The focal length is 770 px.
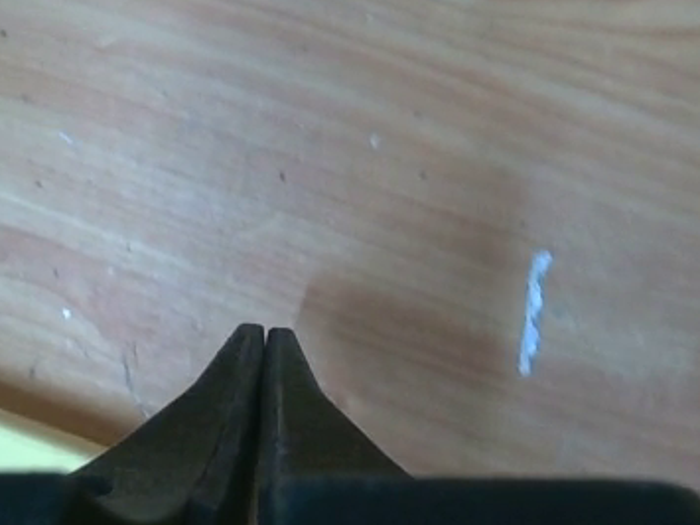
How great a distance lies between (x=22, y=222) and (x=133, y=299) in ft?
0.104

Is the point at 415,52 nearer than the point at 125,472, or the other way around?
the point at 125,472

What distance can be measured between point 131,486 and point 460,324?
0.329 ft

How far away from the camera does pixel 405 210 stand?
0.160 metres

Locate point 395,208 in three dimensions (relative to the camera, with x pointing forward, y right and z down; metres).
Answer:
(0.160, 0.009, -0.011)

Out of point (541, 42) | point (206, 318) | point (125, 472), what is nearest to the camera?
point (125, 472)

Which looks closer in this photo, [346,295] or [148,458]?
[148,458]

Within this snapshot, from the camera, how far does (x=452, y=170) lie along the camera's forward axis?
0.157 m

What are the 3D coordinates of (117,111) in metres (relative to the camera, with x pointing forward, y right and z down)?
(0.164, -0.051, -0.033)

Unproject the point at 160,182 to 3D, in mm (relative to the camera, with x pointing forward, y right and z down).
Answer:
(166, -42, -18)

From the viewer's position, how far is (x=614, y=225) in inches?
6.08

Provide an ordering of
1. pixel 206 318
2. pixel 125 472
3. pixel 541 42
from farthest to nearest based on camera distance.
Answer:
pixel 206 318 > pixel 541 42 > pixel 125 472

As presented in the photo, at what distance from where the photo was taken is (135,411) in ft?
0.582

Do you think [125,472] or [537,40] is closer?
[125,472]

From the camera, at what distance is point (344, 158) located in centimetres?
15.9

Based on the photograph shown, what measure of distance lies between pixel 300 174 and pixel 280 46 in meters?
0.027

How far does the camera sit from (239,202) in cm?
16.4

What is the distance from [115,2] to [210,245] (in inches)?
2.20

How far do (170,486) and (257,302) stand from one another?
9.5 centimetres

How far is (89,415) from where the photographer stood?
179 millimetres

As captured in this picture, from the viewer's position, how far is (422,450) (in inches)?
6.66

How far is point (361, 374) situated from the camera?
16.8 centimetres

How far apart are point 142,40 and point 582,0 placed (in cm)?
8.9
